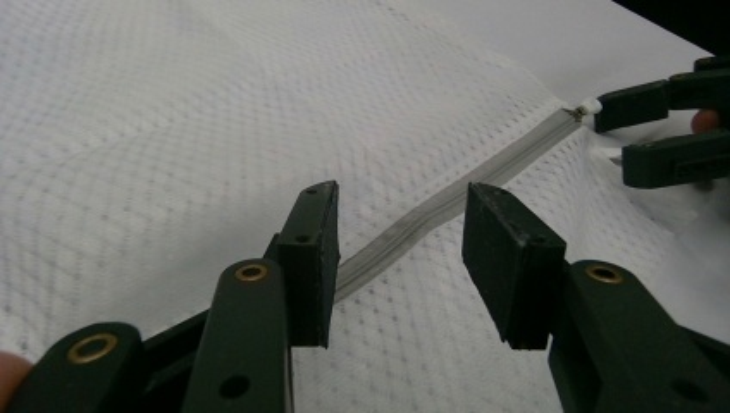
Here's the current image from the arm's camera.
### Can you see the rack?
no

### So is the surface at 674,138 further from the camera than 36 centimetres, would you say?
no

